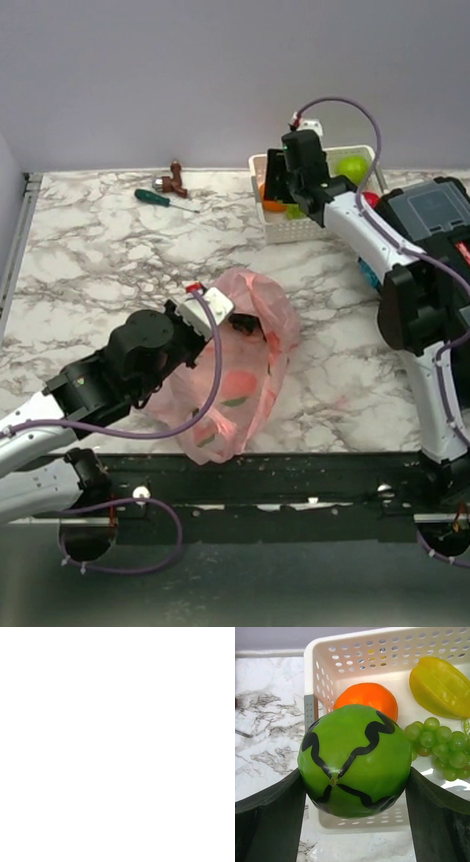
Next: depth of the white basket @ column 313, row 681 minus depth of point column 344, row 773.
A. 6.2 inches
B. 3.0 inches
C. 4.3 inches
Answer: C.
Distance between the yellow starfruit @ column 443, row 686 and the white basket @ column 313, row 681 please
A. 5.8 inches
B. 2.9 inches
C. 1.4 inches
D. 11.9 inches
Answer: A.
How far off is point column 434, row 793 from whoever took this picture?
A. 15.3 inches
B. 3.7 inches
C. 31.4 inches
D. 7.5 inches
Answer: B.
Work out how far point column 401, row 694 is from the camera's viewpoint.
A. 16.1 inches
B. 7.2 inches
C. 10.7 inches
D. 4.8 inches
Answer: C.
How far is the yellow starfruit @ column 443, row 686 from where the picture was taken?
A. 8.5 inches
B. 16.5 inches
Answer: A.
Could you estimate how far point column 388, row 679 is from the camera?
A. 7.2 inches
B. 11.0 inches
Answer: B.
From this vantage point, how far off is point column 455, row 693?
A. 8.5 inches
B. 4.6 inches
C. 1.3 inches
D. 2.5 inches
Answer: A.
